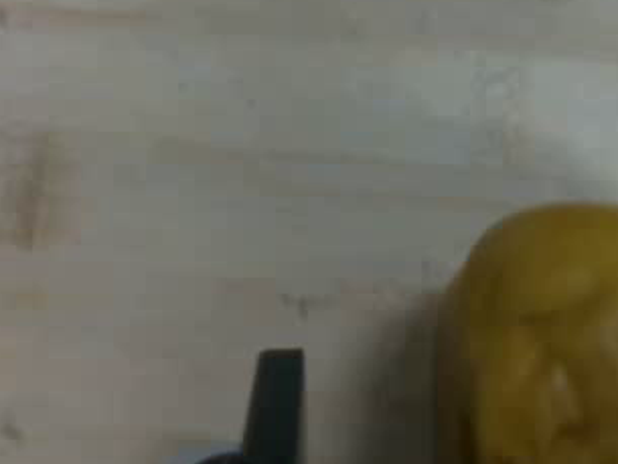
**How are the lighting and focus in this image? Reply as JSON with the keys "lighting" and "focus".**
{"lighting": "dim", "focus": "blurry"}

**Given point (x=37, y=217) and the yellow-brown potato at pixel (x=616, y=388), return the one farther from the camera.**
point (x=37, y=217)

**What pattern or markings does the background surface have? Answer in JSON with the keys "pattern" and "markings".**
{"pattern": "wood grain running mostly side to side", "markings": "faint brownish streaks and a few small dark spots"}

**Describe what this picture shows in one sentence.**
A rounded yellow-brown object sits partly out of view at the right on a pale wooden surface, with a dark gripper finger poking in at the bottom.

**Can you tell how far point (x=78, y=35) is from the camera?**
~24.0 cm

**For point (x=418, y=292) and point (x=588, y=339), which is farther from the camera?**
point (x=418, y=292)

**Find the depth of point (x=309, y=183).**
~23.3 cm

